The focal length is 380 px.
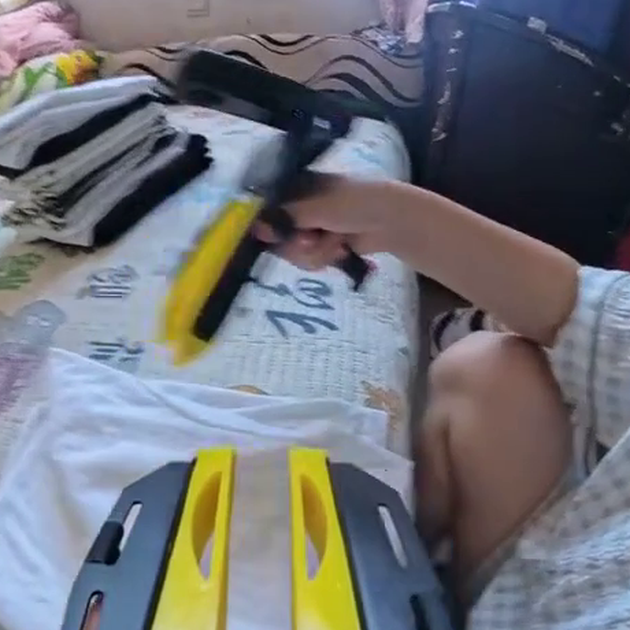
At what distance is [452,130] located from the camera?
0.940m

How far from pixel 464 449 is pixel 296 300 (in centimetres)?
26.0

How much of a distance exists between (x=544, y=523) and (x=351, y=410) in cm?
25.7

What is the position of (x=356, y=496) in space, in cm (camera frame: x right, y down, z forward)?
(1.2, 4.6, 9.2)

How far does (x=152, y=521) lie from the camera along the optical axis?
7.5cm

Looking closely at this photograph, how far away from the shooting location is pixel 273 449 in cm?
31.1

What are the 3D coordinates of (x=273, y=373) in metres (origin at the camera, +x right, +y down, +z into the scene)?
(-0.042, 0.058, 0.389)

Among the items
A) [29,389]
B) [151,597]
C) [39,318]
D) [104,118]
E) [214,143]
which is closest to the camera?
[151,597]

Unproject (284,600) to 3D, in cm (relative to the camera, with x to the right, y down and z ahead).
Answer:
(-1.7, 20.0, 22.1)

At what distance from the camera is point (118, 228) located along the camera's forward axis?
1.817 feet

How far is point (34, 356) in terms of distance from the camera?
378 millimetres

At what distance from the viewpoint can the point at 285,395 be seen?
37.0 centimetres

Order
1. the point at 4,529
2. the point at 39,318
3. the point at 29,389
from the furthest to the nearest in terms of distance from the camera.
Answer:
the point at 39,318 → the point at 29,389 → the point at 4,529

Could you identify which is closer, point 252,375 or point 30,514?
point 30,514

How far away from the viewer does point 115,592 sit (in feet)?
0.180

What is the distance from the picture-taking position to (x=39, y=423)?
0.316 meters

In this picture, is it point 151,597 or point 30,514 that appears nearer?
point 151,597

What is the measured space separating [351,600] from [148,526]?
0.050m

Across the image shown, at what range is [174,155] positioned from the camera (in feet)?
2.176

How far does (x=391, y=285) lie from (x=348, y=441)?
0.270 metres

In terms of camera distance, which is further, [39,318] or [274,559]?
[39,318]

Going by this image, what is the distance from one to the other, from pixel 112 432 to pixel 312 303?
267 mm

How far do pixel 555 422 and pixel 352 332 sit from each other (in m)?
0.253
